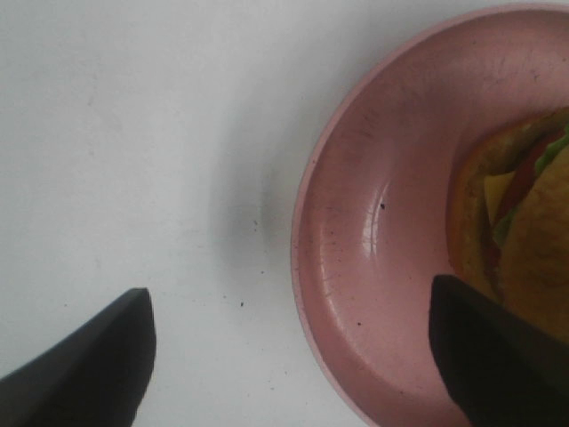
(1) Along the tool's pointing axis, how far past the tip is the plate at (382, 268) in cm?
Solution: roughly 7.9 cm
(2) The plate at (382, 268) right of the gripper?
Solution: yes
